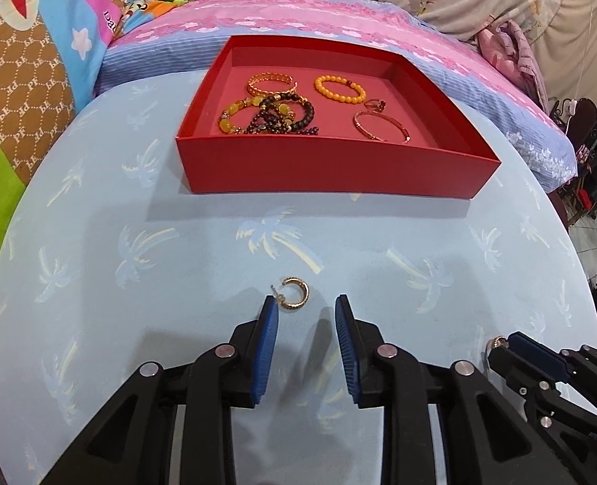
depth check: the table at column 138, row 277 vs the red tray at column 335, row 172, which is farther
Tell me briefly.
I'd go with the red tray.
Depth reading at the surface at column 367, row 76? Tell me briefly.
Its depth is about 12.1 inches.
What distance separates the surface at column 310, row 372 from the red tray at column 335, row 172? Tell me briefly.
Around 4.8 inches, point to point.
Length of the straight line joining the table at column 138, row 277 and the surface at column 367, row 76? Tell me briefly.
Close to 14.6 inches.
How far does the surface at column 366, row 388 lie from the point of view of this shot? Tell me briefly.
I'd say 2.6 inches.
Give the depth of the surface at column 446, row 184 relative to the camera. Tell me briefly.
7.0 inches from the camera.
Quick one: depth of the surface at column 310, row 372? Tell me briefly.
The camera is 4.7 inches from the surface at column 310, row 372.
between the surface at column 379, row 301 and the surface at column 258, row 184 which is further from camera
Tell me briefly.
The surface at column 258, row 184, it's more distant.
